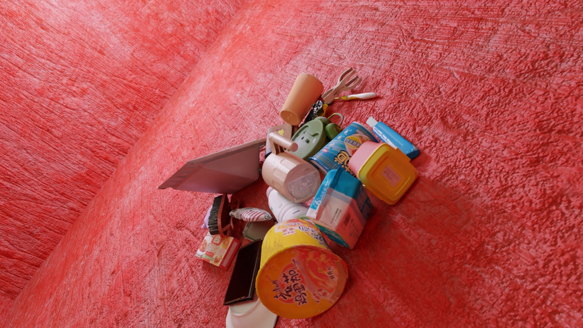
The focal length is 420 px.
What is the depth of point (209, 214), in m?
1.122
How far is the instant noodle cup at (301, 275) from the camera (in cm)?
68.0
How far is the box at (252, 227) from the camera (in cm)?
90.9
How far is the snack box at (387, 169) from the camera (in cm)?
68.6
